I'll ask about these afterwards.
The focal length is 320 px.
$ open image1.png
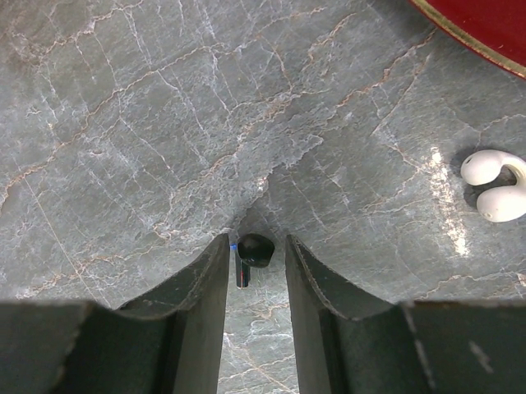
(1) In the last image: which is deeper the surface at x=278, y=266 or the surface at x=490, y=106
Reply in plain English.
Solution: Of the pair the surface at x=278, y=266 and the surface at x=490, y=106, the one farther out is the surface at x=278, y=266.
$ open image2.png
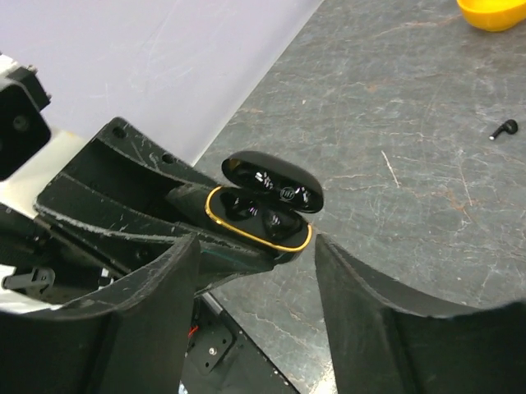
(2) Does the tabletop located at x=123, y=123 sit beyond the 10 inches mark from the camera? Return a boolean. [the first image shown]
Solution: False
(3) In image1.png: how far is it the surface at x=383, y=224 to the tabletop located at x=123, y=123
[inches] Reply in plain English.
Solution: The distance separating the surface at x=383, y=224 and the tabletop located at x=123, y=123 is roughly 5.2 inches.
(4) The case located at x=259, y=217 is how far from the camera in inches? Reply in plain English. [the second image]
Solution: The depth at the case located at x=259, y=217 is 6.2 inches.
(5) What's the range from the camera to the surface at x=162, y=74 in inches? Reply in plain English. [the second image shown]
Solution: Seen from the camera, the surface at x=162, y=74 lies at a depth of 25.4 inches.
